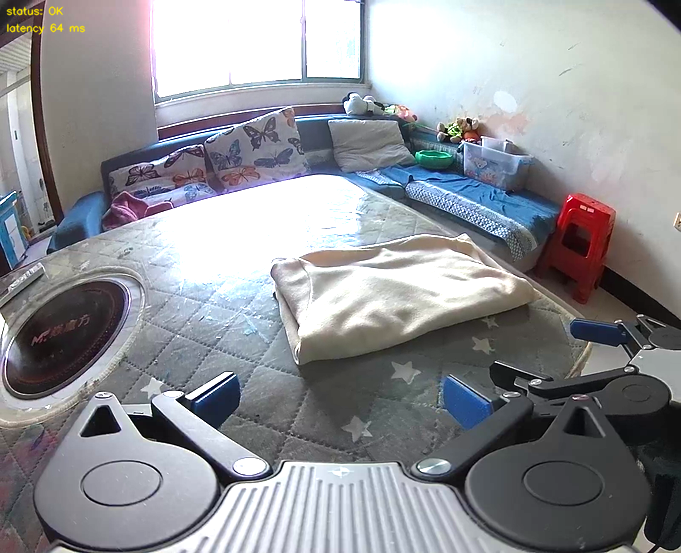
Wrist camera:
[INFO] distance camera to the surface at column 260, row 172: 1.82m.
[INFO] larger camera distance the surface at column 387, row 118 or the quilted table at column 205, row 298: The surface at column 387, row 118.
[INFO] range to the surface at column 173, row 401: 0.09m.
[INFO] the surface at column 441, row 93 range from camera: 2.10m.
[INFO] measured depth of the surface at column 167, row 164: 1.53m.
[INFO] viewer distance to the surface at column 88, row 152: 1.34m.
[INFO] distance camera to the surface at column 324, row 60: 2.47m.
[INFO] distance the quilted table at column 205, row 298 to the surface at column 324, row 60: 3.18m.
